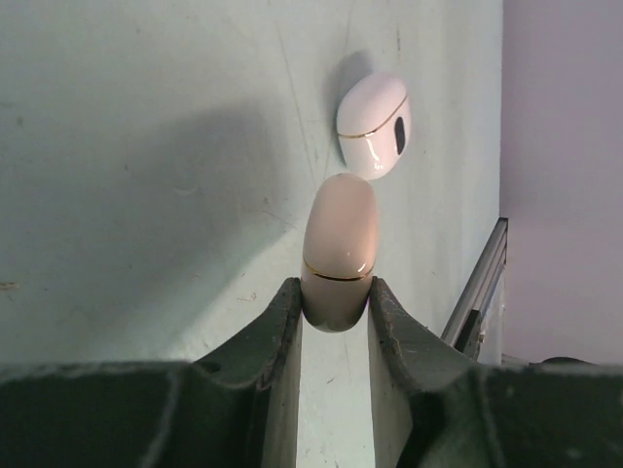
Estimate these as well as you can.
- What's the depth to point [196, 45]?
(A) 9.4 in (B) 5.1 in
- B
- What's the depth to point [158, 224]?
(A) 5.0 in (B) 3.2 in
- A
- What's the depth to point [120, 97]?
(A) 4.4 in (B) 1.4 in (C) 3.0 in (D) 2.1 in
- A
